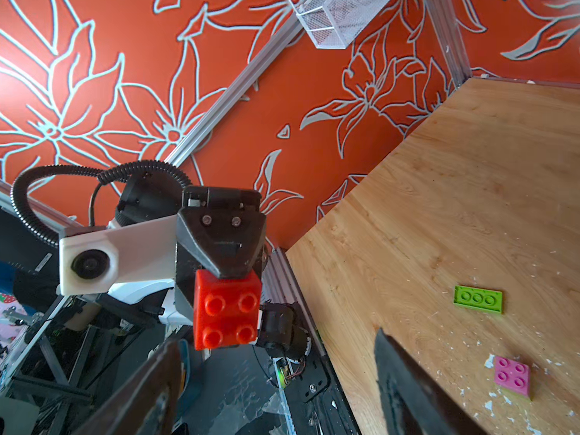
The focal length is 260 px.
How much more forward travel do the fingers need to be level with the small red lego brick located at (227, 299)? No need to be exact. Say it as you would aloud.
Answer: three centimetres
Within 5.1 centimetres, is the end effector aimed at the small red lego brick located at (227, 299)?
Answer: yes
